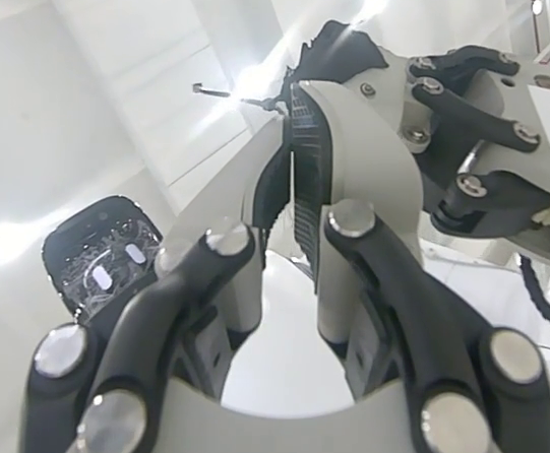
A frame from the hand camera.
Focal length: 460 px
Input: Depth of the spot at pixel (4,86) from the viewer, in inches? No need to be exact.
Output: About 95 inches
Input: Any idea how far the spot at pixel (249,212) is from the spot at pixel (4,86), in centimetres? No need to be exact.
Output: About 285 centimetres
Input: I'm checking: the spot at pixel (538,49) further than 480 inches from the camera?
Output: No
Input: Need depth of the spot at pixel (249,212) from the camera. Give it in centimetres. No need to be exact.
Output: About 11 centimetres
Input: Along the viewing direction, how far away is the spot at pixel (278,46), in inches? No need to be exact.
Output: About 124 inches
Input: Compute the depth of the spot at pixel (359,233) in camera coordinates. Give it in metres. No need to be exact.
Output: About 0.10 metres
